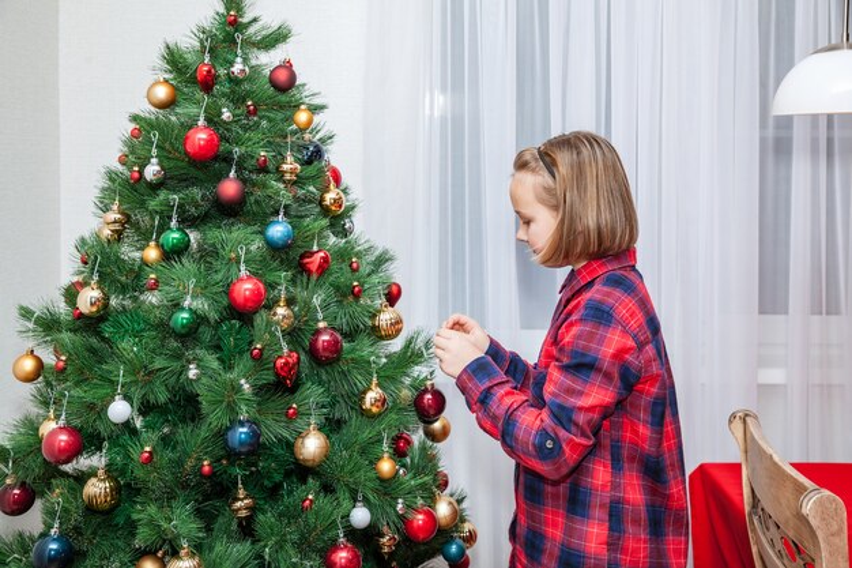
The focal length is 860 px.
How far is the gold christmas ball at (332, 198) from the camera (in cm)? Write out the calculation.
Endpoints: (332, 181), (332, 216)
Real span ≈ 6.0 cm
Span in pixels = 216 - 181 = 35 px
Distance from the camera = focal length · real span / span in pixels = 860 · 6.0 / 35 = 147.4 cm
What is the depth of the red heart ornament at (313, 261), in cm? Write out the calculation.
Endpoints: (298, 263), (331, 263)
Real span ≈ 5.3 cm
Span in pixels = 331 - 298 = 33 px
Distance from the camera = focal length · real span / span in pixels = 860 · 5.3 / 33 = 138.1 cm
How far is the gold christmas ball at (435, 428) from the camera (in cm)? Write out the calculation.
Endpoints: (424, 436), (450, 422)
Real span ≈ 5.4 cm
Span in pixels = √((450 - 424)² + (436 - 422)²) = 30 px
Distance from the camera = focal length · real span / span in pixels = 860 · 5.4 / 30 = 154.8 cm
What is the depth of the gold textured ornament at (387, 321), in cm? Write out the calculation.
Endpoints: (395, 308), (378, 338)
Real span ≈ 5.8 cm
Span in pixels = √((395 - 378)² + (338 - 308)²) = 34 px
Distance from the camera = focal length · real span / span in pixels = 860 · 5.8 / 34 = 146.7 cm
